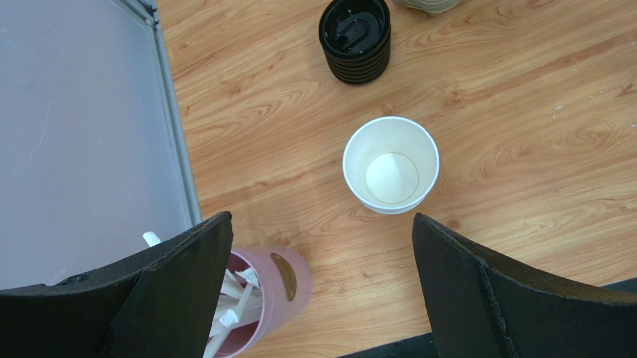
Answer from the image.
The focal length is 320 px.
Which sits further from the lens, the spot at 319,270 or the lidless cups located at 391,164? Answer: spot at 319,270
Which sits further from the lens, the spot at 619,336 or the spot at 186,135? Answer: spot at 186,135
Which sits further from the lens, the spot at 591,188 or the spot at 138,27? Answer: spot at 138,27
